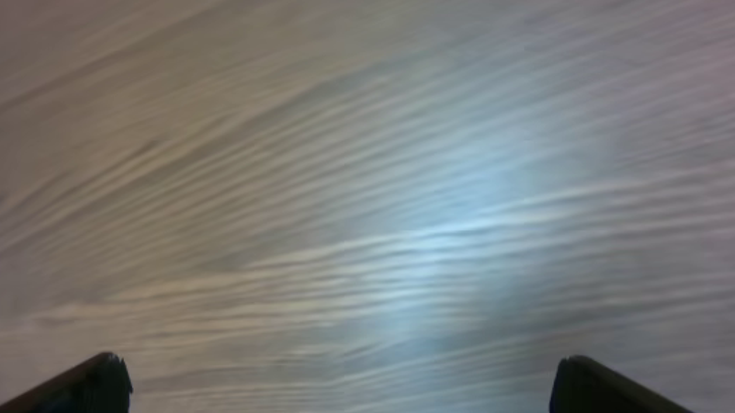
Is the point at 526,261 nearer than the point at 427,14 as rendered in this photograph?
Yes

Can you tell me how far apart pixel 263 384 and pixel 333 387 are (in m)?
0.06

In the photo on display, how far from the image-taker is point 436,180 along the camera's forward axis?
0.31m

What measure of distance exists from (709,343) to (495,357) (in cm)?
11.3

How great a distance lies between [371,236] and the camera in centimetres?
31.5

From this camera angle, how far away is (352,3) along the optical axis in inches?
13.20

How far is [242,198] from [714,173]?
0.988 ft

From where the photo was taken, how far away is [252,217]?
0.34 metres

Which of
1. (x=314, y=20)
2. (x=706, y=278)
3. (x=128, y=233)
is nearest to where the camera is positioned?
(x=706, y=278)

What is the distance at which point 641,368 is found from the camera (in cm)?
26.5

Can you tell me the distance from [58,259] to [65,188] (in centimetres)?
6.4

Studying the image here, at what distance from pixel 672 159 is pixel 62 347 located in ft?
1.58

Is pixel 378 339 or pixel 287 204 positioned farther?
pixel 287 204

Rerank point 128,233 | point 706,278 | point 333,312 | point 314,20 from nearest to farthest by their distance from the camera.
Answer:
point 706,278 < point 333,312 < point 314,20 < point 128,233

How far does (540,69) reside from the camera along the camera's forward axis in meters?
0.29

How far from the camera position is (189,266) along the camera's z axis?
353mm

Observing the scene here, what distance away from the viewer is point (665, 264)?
26.7 centimetres

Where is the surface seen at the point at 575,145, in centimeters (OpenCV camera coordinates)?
(12.7, -3.7, 28.6)

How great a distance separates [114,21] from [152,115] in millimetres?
104

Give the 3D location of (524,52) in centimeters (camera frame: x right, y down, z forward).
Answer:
(10.1, -9.9, 29.9)

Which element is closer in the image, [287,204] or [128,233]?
[287,204]

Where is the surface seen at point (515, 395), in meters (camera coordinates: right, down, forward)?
(0.090, 0.115, 0.282)

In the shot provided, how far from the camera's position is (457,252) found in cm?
29.9
